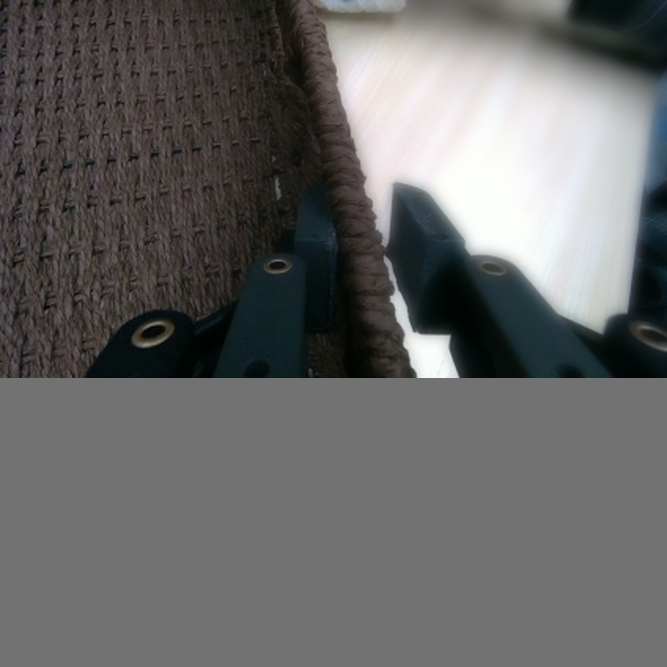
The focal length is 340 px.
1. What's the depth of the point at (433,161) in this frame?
23.3 cm
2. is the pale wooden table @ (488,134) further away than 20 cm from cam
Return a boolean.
True
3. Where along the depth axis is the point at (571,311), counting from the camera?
19.3 cm
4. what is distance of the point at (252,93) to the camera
23.9 cm
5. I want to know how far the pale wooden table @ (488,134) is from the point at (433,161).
5.2 cm
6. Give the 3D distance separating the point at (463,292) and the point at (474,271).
0.5 cm
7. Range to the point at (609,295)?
19.9 cm
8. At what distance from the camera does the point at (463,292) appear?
6.9 cm
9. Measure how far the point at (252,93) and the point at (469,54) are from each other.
18.5 cm
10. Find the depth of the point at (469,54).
28.8 cm
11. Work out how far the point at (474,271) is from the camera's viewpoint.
6.9 cm
